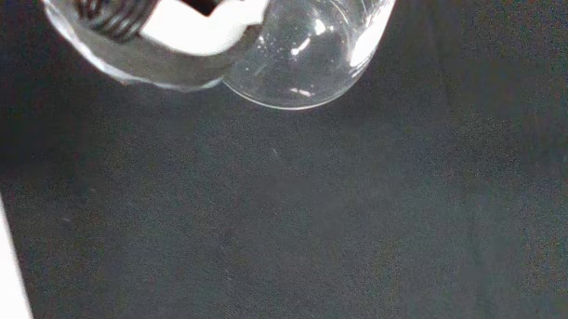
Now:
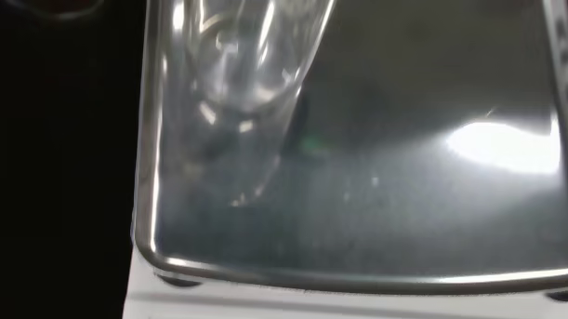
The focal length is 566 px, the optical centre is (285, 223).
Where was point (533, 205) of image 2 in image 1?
out of view
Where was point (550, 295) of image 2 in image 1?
out of view
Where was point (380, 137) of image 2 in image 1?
out of view
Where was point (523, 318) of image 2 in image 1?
out of view
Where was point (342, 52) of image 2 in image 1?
out of view
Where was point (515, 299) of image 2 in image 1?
out of view
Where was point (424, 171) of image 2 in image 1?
out of view
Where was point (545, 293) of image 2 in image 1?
out of view
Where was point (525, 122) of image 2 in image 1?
out of view
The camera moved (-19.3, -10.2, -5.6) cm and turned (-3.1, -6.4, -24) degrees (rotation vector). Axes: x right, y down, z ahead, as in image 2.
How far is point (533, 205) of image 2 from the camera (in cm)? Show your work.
In image 1: out of view, so can't triangulate
Depth: about 24.1 cm
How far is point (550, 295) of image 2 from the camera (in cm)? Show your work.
In image 1: out of view, so can't triangulate
Depth: about 24.4 cm
